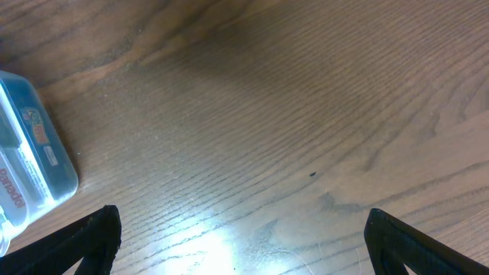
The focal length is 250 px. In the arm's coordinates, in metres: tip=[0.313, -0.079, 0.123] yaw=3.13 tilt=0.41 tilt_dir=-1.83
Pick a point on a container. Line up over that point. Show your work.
Container: at (38, 174)
Spot straight below the gripper: (227, 169)
Error right in the image ~ -0.142 m
Error up in the image ~ 0.002 m
Image right, in the arm's axes = (cos(yaw), sin(yaw)) = (cos(3.13), sin(3.13)) = (-1.000, 0.012)
Image up, in the arm's axes = (-sin(yaw), cos(yaw)) = (-0.012, -1.000)
Move = error right * image right + error up * image up = -0.142 * (-1.000, 0.012) + 0.002 * (-0.012, -1.000) = (0.142, -0.004) m
Target = tip + move = (0.313, -0.079) + (0.142, -0.004) = (0.455, -0.083) m
Distance to move = sqrt(0.142**2 + (-0.004)**2) = 0.142 m
Lined up before moving (within 0.02 m)? 0.142 >= 0.02, so no
